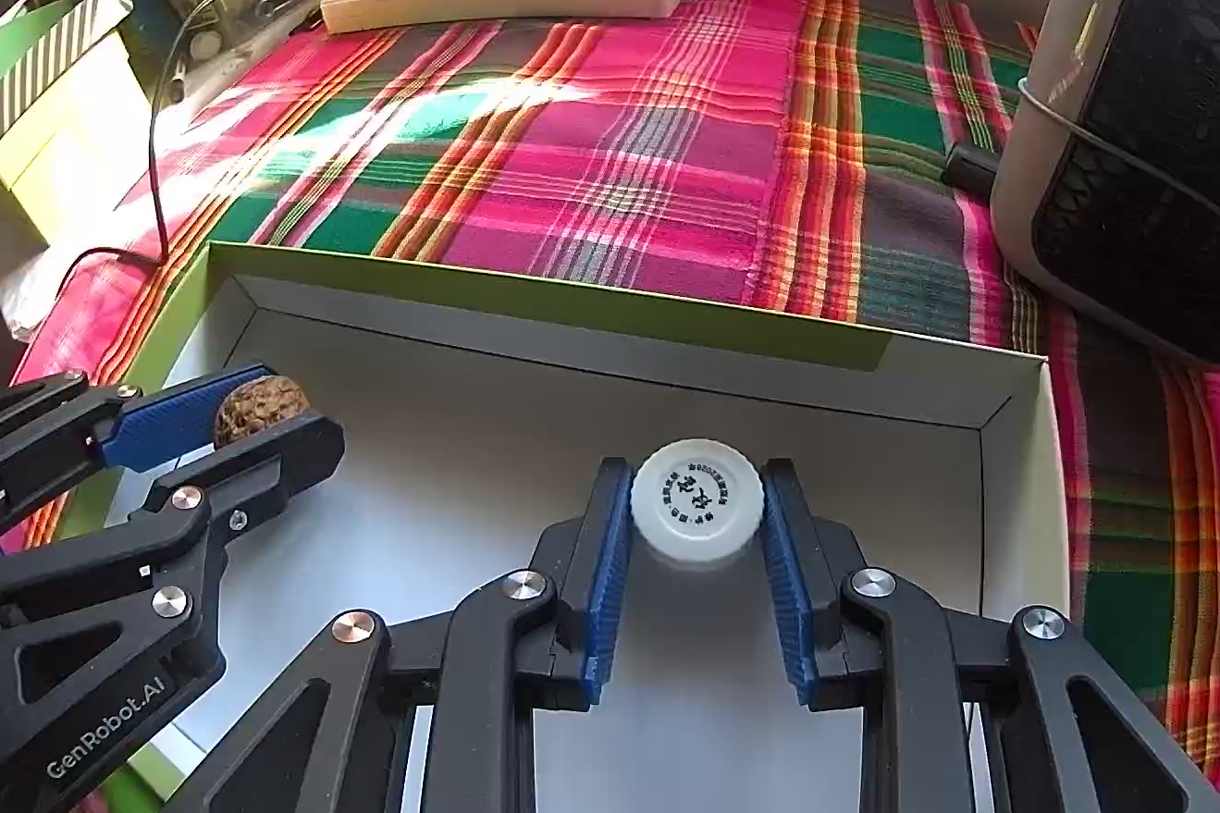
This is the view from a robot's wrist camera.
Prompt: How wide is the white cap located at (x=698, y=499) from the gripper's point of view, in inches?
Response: The physical width of the white cap located at (x=698, y=499) comes out to 1.0 in.

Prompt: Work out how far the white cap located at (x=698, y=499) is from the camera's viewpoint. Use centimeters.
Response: Looking through the camera, the white cap located at (x=698, y=499) is about 10.9 cm away.

